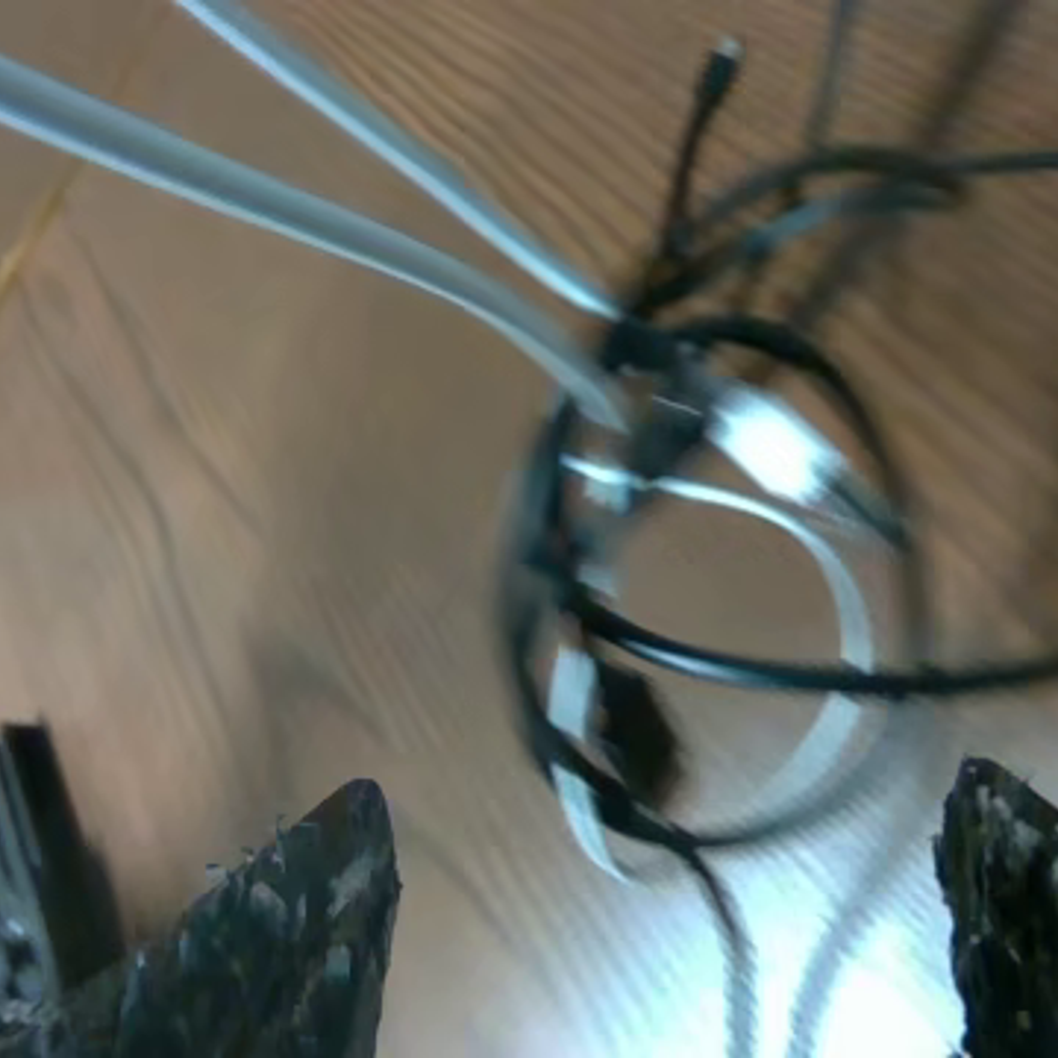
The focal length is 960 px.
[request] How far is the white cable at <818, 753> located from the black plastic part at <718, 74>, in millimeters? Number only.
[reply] 255
